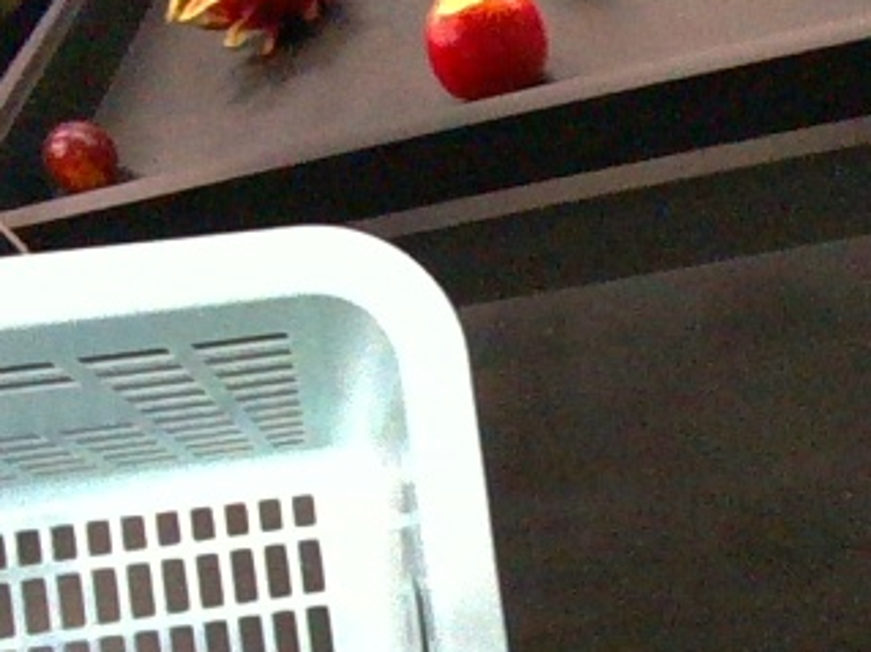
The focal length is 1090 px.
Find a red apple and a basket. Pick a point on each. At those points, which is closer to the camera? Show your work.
Red apple: at (484, 25), depth ≈ 81.0 cm
Basket: at (143, 470), depth ≈ 43.0 cm
Comparison: 43.0 < 81.0
Closer to the camera: basket
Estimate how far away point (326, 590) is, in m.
0.450
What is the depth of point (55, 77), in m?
0.994
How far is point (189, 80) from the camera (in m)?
1.019
